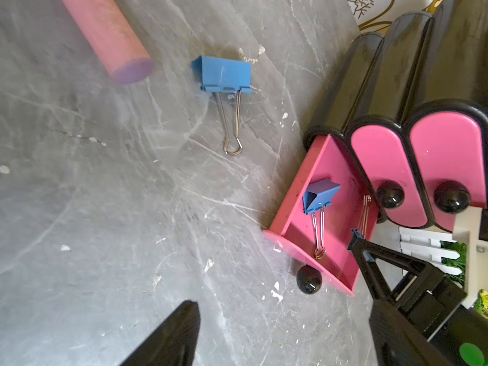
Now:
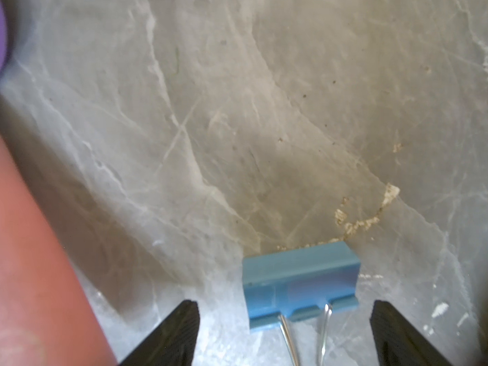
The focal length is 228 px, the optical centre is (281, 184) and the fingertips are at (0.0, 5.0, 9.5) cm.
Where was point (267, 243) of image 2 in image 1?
[207, 52]
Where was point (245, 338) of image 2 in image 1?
[199, 103]
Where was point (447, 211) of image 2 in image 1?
[284, 68]
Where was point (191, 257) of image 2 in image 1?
[166, 43]
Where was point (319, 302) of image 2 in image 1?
[235, 87]
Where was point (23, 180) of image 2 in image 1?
out of view
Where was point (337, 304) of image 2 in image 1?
[243, 90]
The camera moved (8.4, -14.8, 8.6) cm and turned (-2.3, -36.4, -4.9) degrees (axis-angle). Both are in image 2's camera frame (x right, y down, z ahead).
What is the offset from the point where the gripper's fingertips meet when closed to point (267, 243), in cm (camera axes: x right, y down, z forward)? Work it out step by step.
Same point in image 1: (207, 52)
Lens distortion: small, but non-square pixels can throw off triangulation
Depth by eye ≈ 11.2 cm
Right of the camera ≈ -0.7 cm
Down from the camera ≈ 2.7 cm
Offset = (right, down, depth) - fingertips = (-0.7, 2.7, 11.2) - (0.0, 5.0, 9.5) = (-0.7, -2.3, 1.7) cm
Between the fingers? no
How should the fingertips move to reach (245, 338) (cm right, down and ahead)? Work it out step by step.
Same point in image 1: (199, 103)
Lens distortion: small
Corrected for the turn = (199, 103) rotated by (2.3, 36.4, 4.9) degrees = (357, 93)
Shift in y = 93 - 338 = -245 px
Pixels from centre = 93 - 184 = -91 px
Depth = (focal length · move down - pixels from centre · move ahead) / shift = (228 · (-14.8) - (-91) · 8.6) / (-245) = (-3374.4 - (-782.6)) / (-245) = -2591.8 / (-245) = 10.6 cm
Right of the camera ≈ -1.7 cm
Down from the camera ≈ 6.7 cm
Offset = (right, down, depth) - fingertips = (-1.7, 6.7, 10.6) - (0.0, 5.0, 9.5) = (-1.7, 1.7, 1.1) cm
Between the fingers? no
